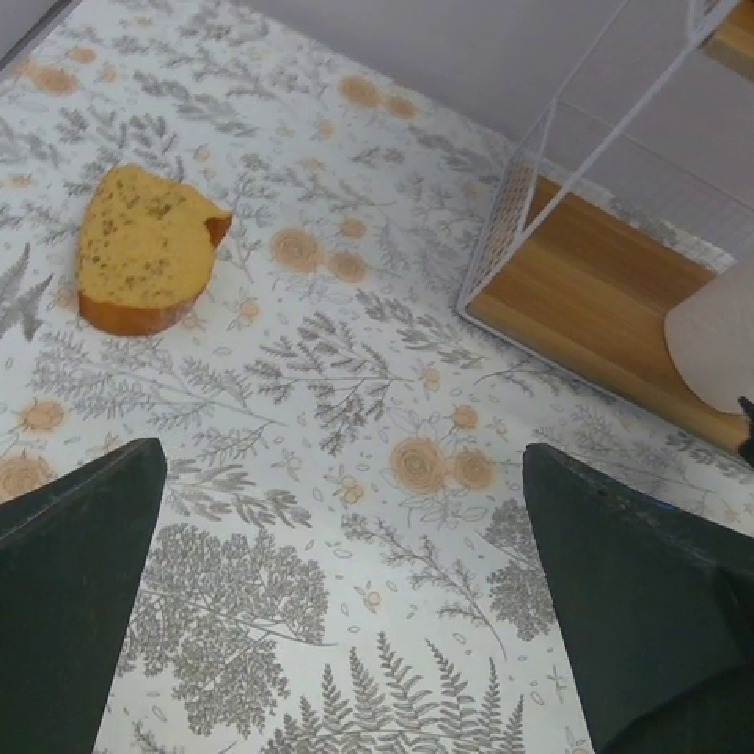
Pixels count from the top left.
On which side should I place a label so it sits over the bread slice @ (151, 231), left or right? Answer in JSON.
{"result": "left"}
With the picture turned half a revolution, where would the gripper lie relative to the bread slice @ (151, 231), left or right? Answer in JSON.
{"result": "left"}
